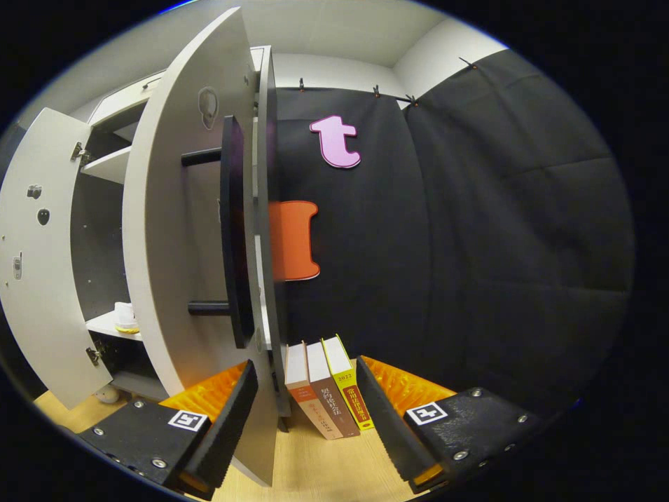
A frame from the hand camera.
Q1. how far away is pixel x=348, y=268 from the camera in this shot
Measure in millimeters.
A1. That's 801 millimeters.

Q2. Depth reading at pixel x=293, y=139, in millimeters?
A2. The camera is 747 millimeters from pixel x=293, y=139.

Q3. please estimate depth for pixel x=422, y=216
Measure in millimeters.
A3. Somewhere near 843 millimeters.

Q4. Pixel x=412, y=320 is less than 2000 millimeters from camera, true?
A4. yes

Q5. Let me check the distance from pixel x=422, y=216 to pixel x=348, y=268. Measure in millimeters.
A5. Best guess: 388 millimeters.

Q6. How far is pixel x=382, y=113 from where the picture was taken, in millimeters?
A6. About 844 millimeters.

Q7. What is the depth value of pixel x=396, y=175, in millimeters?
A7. 837 millimeters from the camera.

